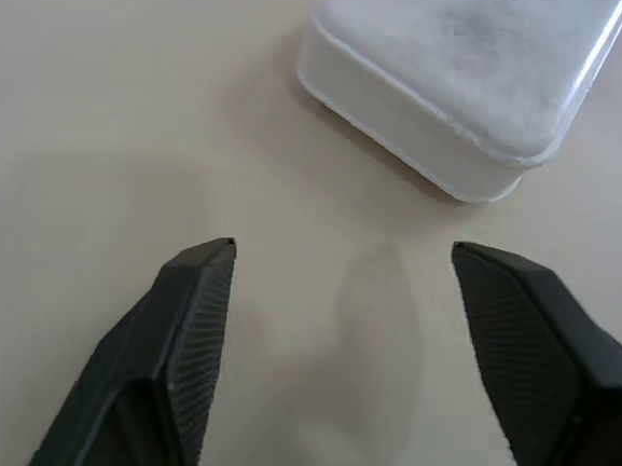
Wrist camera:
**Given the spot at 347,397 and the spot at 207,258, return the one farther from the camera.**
spot at 347,397

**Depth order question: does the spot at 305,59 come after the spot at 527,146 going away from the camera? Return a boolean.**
True

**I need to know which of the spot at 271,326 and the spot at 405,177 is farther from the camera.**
spot at 405,177

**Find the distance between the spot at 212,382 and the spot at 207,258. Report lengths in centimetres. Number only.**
2.3

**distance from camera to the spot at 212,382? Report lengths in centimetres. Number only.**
8.0

